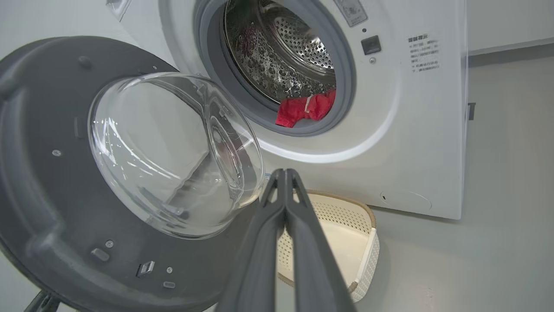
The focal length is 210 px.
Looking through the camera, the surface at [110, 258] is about 0.176 m away.
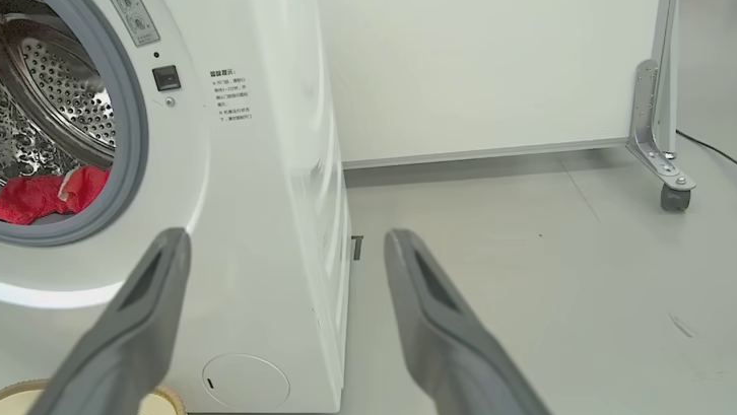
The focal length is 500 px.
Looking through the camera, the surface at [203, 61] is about 0.340 m away.
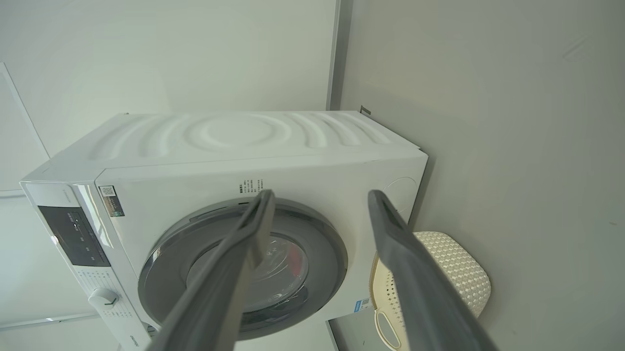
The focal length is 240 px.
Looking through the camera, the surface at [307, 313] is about 0.556 m away.
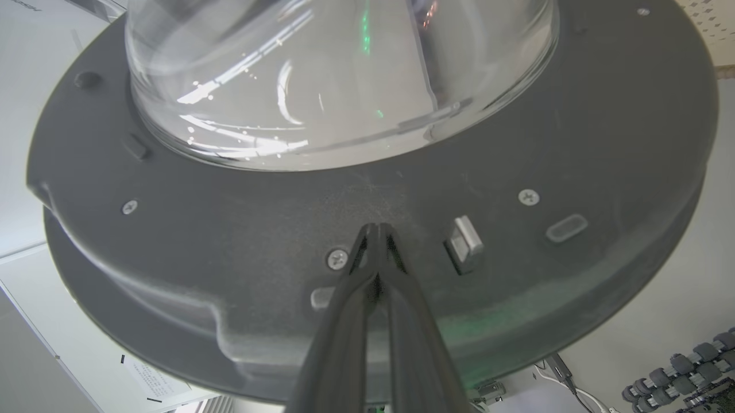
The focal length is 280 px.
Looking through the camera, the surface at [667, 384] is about 0.324 m away.
